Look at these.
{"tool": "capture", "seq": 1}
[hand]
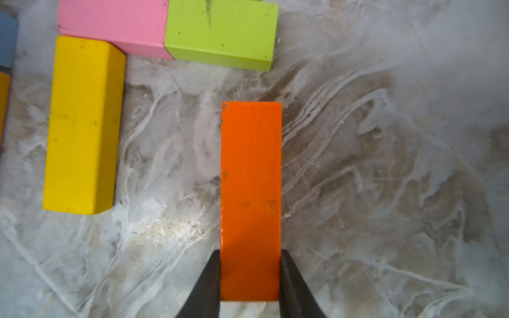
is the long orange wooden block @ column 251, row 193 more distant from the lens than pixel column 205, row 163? no
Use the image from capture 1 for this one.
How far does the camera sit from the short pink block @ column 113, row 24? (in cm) 9.7 centimetres
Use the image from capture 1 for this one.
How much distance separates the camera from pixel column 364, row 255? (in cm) 11.5 centimetres
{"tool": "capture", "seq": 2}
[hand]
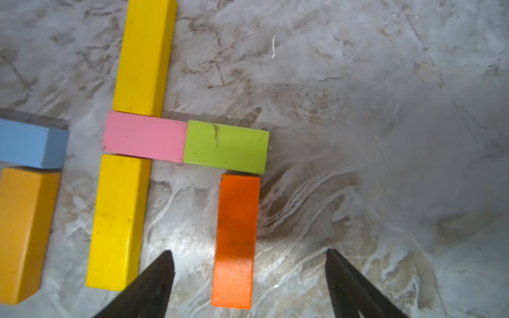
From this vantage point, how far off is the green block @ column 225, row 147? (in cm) 12.9 centimetres
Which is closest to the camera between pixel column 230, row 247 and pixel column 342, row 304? pixel column 342, row 304
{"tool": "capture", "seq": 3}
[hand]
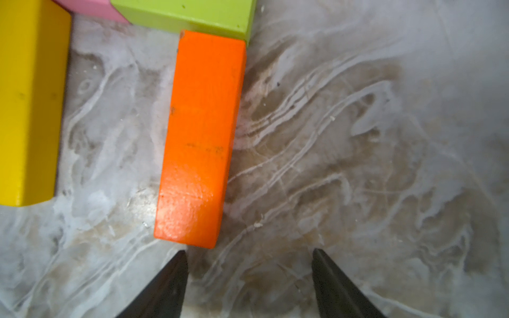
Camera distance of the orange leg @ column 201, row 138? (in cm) 7.9 centimetres
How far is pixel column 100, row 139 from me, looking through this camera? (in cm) 9.4 centimetres
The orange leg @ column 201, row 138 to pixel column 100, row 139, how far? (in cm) 6.0 centimetres
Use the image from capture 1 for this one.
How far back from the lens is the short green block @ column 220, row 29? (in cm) 9.7 centimetres
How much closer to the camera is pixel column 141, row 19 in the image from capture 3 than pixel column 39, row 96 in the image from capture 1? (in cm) 2.9 centimetres
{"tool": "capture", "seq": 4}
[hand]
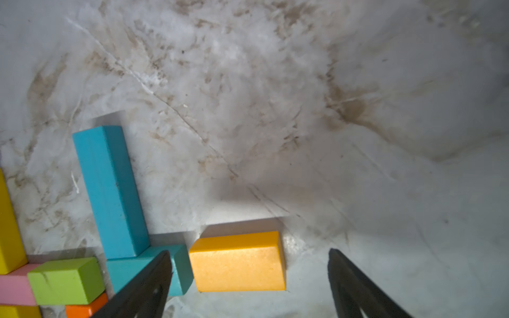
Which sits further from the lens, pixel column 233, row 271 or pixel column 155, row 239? pixel column 155, row 239
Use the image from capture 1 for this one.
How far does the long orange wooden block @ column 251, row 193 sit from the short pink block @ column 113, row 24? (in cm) 11.2 centimetres
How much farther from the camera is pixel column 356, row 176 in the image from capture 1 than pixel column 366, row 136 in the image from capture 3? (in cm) 2.1 centimetres
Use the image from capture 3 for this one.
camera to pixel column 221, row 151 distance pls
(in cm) 8.0 centimetres
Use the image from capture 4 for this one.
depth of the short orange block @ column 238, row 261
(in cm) 11.1 centimetres
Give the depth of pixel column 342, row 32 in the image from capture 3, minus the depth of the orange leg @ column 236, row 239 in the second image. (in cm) -4.0 centimetres
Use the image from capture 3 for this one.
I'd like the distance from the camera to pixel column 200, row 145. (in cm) 8.0 centimetres
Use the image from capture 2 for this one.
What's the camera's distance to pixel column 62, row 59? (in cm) 14.5 centimetres
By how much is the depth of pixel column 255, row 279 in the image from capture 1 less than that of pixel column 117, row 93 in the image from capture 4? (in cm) 4.5 centimetres
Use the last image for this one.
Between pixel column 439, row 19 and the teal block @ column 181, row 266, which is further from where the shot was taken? the teal block @ column 181, row 266
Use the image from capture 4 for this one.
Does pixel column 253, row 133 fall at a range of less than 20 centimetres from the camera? yes
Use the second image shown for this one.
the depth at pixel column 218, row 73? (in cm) 14.5 centimetres
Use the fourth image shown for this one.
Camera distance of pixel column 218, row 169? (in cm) 12.2 centimetres
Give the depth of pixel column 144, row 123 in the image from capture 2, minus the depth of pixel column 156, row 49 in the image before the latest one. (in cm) 3.9 centimetres
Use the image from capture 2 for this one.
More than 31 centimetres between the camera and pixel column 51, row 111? no
